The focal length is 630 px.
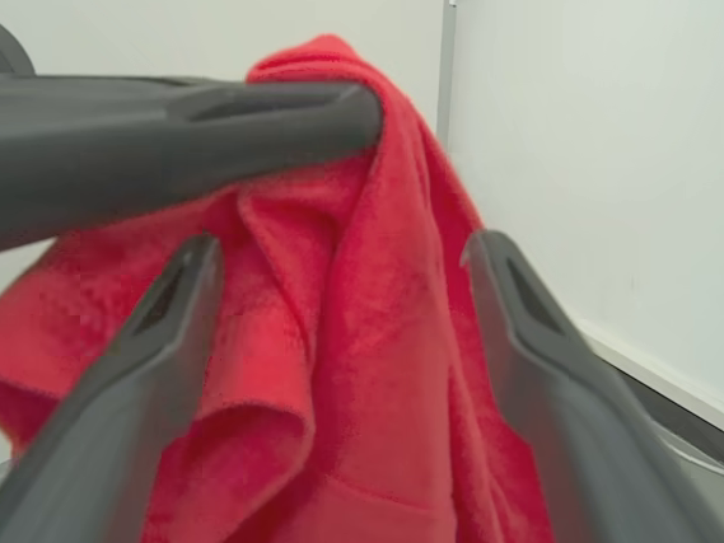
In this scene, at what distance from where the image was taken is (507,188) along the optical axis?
0.826 metres

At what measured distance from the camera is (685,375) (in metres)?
0.704

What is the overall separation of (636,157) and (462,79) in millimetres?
253

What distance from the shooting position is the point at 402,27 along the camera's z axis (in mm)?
680

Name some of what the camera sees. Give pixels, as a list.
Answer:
- hanging cloth (337, 406)

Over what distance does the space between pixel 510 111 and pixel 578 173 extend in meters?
0.116

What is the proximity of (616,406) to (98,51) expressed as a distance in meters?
0.511

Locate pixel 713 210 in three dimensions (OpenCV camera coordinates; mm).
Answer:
(337, -60, 618)

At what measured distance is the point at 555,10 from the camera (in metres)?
0.678

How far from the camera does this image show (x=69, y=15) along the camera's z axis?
0.455m

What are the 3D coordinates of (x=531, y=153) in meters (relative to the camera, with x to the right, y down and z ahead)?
(0.208, -0.145, 0.772)

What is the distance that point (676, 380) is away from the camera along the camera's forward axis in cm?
71.6

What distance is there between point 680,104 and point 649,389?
32.0 centimetres

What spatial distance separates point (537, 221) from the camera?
0.801m

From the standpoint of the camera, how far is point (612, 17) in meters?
0.630
